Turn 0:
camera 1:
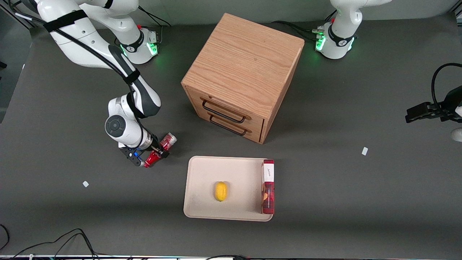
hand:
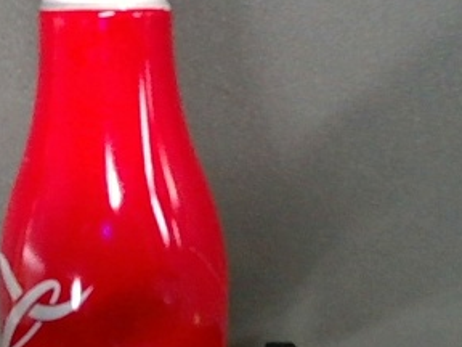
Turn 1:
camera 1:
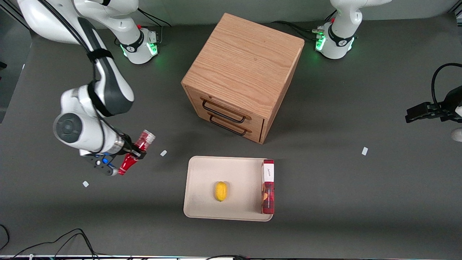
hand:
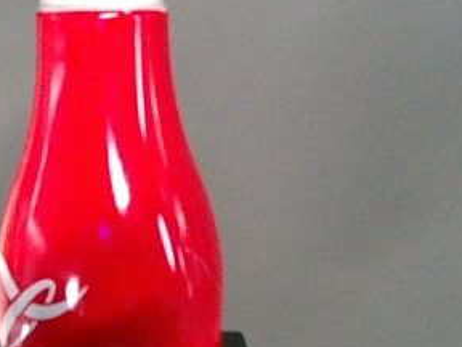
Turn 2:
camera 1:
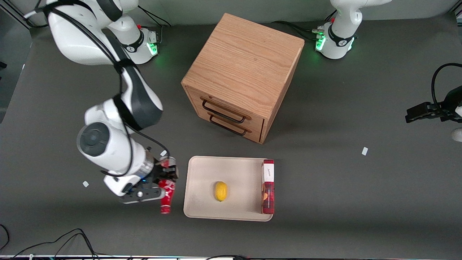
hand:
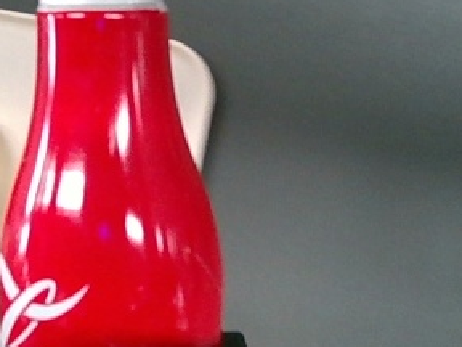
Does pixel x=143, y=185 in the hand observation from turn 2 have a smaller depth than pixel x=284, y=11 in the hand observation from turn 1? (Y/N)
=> Y
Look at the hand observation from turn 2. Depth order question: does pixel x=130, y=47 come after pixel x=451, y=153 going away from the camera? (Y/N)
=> N
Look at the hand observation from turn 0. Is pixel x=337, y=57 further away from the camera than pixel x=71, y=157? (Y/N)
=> Y
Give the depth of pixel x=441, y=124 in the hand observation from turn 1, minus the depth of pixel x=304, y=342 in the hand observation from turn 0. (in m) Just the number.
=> 0.20
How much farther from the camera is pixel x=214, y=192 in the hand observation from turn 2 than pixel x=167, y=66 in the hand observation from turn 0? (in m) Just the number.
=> 0.28
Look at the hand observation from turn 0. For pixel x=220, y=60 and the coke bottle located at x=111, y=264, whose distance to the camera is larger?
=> pixel x=220, y=60
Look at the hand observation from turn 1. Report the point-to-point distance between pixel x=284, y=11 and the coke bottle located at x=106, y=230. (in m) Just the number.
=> 0.26
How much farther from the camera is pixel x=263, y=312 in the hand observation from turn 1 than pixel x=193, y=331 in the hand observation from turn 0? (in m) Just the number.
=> 0.27
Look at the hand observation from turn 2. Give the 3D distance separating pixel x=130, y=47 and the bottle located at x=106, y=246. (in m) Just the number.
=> 0.04
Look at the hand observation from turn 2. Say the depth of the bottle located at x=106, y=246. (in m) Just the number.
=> 0.11
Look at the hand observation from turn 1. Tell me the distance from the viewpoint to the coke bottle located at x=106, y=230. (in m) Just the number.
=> 0.11
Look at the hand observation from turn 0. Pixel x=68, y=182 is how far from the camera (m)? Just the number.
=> 0.11
